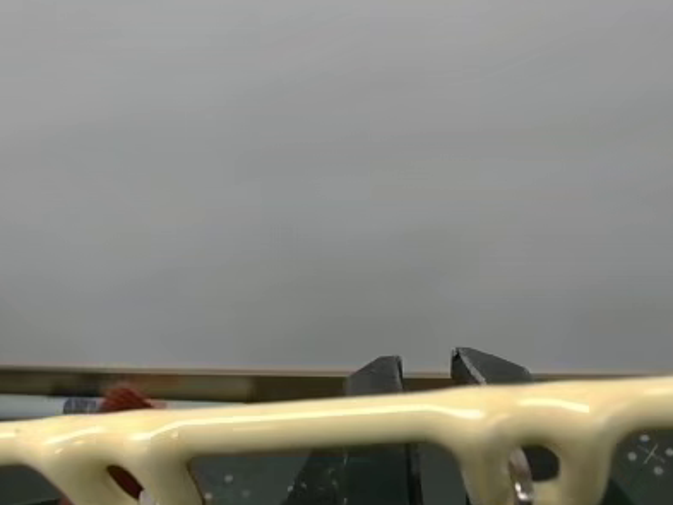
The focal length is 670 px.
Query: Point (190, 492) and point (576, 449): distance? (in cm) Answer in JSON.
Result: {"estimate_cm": 3.8}
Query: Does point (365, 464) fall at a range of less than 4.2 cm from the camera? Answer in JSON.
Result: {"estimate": false}
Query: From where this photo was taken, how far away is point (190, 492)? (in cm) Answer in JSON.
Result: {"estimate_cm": 6.7}
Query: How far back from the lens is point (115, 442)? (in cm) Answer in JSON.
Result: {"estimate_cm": 6.2}
